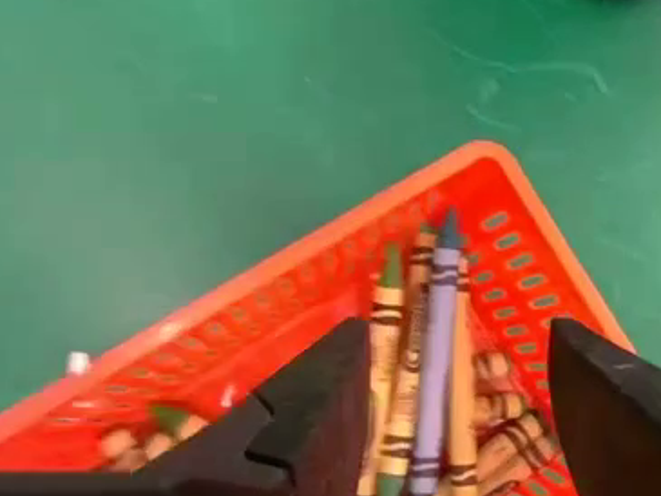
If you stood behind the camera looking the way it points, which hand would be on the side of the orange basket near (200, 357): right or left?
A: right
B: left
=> B
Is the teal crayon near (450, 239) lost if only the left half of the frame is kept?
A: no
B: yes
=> B
